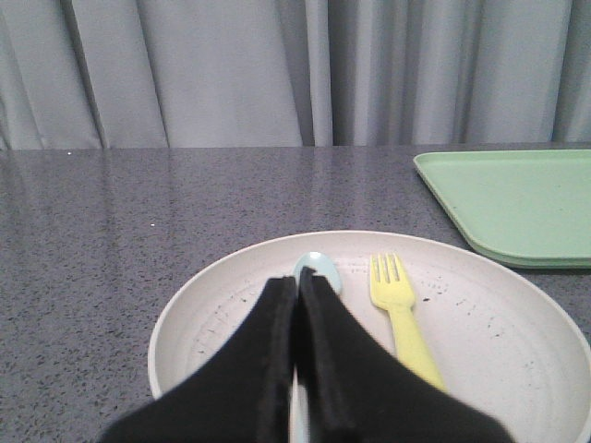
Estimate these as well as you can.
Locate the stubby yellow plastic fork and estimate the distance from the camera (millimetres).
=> (399, 309), 261 mm
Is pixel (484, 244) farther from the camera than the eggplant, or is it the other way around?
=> I don't see an eggplant.
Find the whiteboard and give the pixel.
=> This image doesn't seem to have a whiteboard in it.
